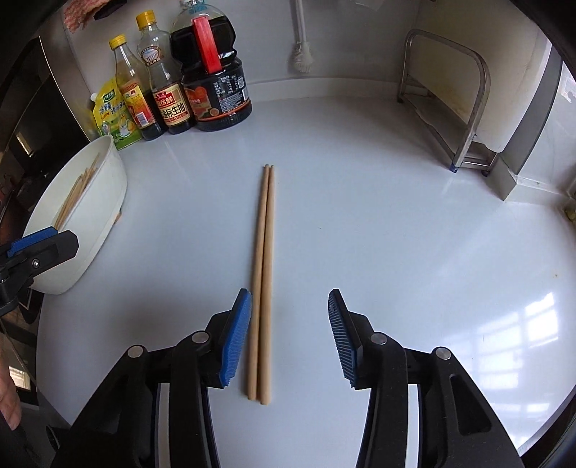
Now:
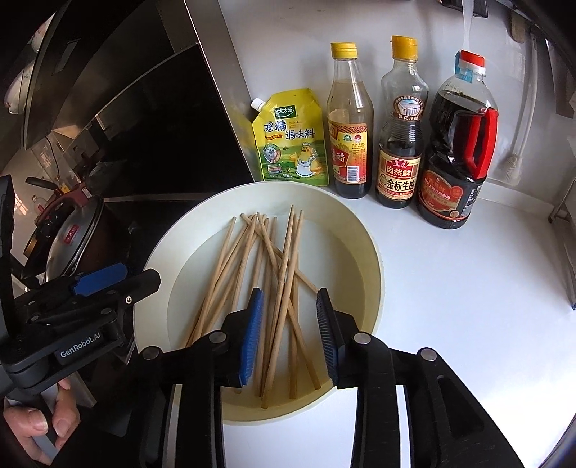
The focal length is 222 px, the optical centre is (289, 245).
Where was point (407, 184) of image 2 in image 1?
[175, 108]
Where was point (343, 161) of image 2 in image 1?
[133, 113]
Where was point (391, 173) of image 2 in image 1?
[160, 105]
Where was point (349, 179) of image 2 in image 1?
[142, 124]
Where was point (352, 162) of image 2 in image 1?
[137, 110]
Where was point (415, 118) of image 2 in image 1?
[157, 59]
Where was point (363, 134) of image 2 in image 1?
[135, 88]
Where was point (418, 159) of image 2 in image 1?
[174, 85]
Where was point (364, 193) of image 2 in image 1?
[162, 130]
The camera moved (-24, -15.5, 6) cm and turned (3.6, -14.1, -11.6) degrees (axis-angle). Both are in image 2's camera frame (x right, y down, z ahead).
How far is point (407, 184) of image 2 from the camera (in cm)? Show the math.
Match in image 1: (175, 108)
Lens distortion: too large to triangulate
Depth ~ 28.1 cm
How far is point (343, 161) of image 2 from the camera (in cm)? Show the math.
Match in image 1: (133, 113)
Lens distortion: too large to triangulate
Depth ~ 29.8 cm
